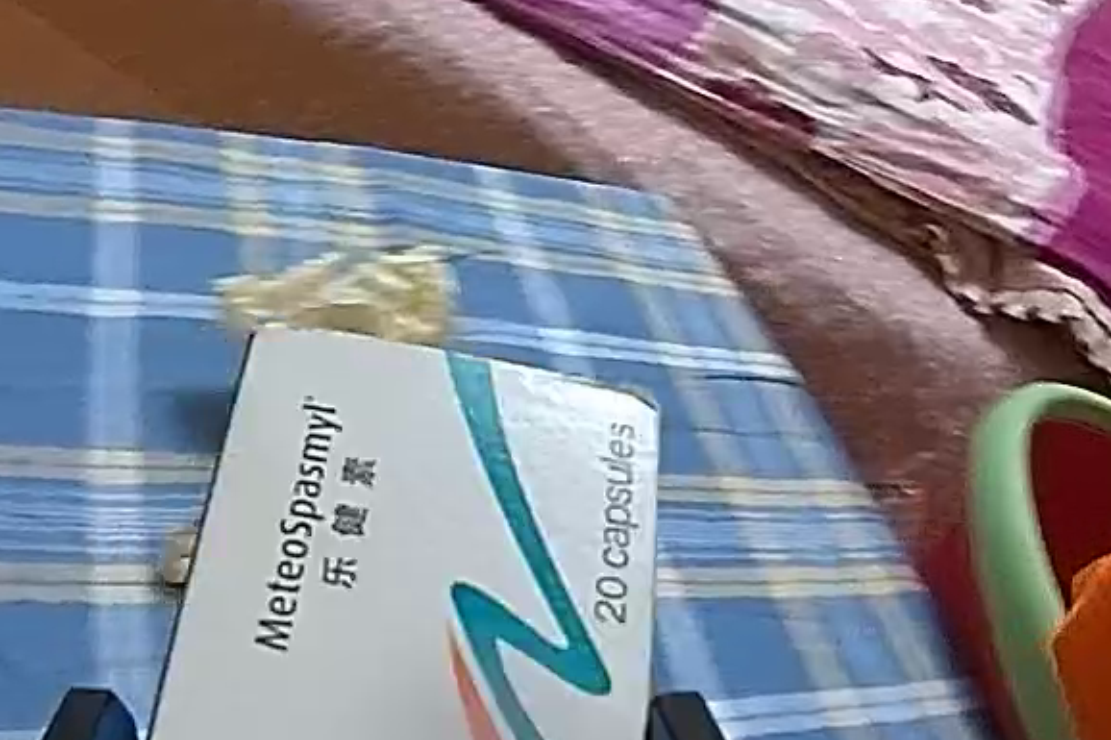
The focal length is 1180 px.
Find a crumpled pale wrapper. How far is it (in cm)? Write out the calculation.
Pixel: (337, 298)
Opposite edges: (218, 296), (454, 296)
Size in the image = 454 − 218 = 236 px
True size ≈ 6.8 cm
Depth = focal length × true size ÷ size in the image = 1180 × 6.8 ÷ 236 = 34.0 cm
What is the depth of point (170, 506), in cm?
30.4
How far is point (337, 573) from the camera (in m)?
0.12
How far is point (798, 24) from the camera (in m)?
0.82
